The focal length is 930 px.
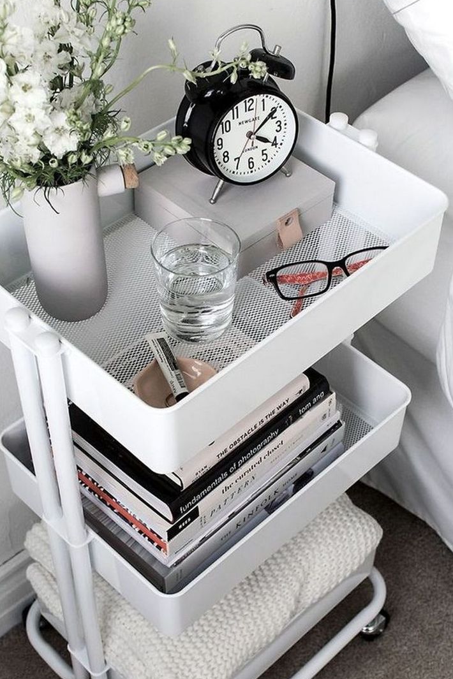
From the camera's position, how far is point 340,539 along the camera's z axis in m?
1.17

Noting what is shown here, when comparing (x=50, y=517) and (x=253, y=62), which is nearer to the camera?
(x=253, y=62)

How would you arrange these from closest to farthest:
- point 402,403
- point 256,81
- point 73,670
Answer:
point 256,81 → point 402,403 → point 73,670

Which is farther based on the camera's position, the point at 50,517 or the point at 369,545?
the point at 369,545

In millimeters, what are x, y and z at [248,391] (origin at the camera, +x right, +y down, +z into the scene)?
(19, 44, 782)

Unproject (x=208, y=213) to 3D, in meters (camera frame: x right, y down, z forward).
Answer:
(-0.02, -0.12, 0.89)

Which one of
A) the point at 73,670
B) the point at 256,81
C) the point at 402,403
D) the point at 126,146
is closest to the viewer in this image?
the point at 126,146

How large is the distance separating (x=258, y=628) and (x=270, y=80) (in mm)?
618

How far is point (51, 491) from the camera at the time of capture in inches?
36.1

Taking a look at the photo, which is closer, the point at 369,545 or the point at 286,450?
the point at 286,450

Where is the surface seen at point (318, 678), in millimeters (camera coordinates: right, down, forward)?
(129, 479, 1310)

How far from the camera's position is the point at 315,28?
3.90ft

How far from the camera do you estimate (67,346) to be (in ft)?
2.42

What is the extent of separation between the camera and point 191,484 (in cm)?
89

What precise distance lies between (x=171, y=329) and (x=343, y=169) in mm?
277

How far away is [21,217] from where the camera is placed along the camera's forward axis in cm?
87

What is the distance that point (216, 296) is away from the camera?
831 mm

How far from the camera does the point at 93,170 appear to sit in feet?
2.53

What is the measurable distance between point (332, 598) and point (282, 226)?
1.90ft

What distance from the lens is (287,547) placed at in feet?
3.80

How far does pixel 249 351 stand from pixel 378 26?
72 centimetres

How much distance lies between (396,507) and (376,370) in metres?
0.54

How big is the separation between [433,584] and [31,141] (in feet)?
3.37
